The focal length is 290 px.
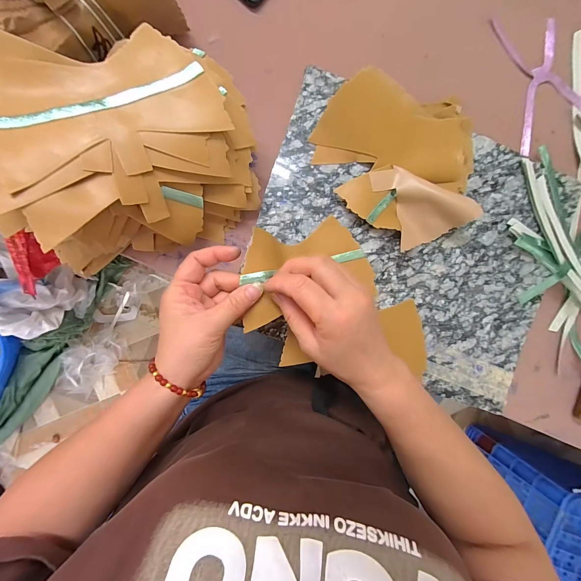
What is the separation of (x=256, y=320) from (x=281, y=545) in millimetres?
165

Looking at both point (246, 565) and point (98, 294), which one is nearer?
point (246, 565)

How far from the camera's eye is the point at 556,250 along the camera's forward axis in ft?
1.115

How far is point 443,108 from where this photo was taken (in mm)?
311

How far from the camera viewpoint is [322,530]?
0.608ft

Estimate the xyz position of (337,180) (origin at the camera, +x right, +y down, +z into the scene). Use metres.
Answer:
(0.053, -0.123, 0.321)

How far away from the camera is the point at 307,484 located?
0.724 ft

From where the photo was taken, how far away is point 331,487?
0.740 ft

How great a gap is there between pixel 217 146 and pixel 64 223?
0.133 m

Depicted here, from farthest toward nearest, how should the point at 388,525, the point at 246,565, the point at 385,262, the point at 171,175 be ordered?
the point at 385,262
the point at 171,175
the point at 388,525
the point at 246,565

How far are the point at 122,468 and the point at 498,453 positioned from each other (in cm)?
117.8

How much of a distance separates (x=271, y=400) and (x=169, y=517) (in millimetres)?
189

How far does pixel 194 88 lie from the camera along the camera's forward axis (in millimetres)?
232

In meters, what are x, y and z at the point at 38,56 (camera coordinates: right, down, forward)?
(-0.187, -0.173, 0.213)

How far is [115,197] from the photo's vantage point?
228 millimetres

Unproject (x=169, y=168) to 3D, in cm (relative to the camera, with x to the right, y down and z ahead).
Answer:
(-10.2, -10.3, 24.3)

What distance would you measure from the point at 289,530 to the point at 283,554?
0.046ft

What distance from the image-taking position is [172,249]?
0.322 meters

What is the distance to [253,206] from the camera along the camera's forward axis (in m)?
0.307

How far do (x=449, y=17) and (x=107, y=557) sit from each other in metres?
0.629

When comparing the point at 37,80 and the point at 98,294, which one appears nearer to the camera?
the point at 37,80

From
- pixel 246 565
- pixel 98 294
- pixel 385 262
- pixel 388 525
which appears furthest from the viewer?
pixel 98 294
